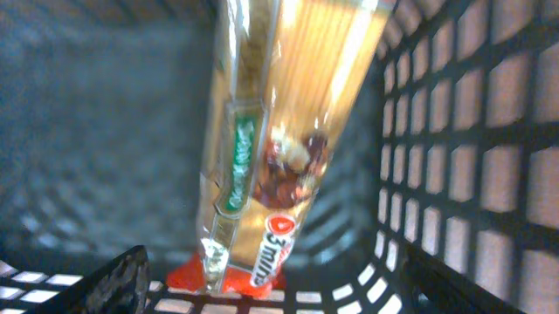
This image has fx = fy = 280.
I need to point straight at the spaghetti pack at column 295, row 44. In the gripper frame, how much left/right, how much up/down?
0.007 m to the right and 0.065 m up

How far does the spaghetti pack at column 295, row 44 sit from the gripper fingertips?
0.080 m

